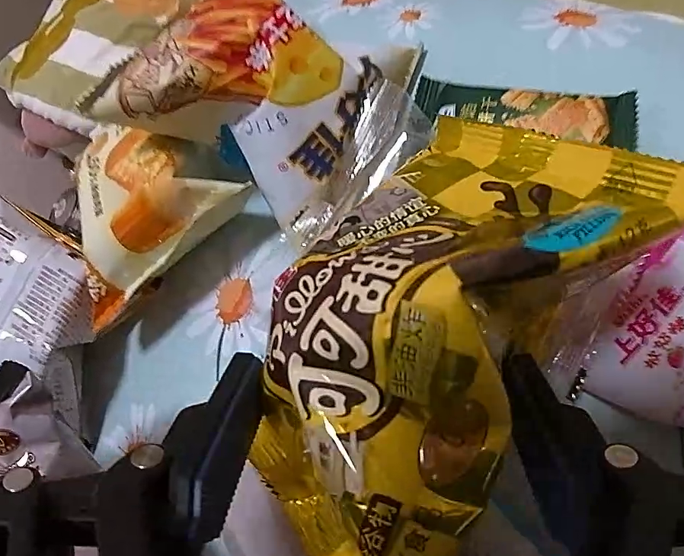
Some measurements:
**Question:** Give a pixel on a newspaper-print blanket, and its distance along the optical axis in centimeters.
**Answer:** Not visible

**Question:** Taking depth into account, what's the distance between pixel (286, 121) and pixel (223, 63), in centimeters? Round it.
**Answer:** 3 centimetres

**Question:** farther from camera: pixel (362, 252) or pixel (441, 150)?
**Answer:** Pixel (441, 150)

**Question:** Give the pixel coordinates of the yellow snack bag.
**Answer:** (426, 335)

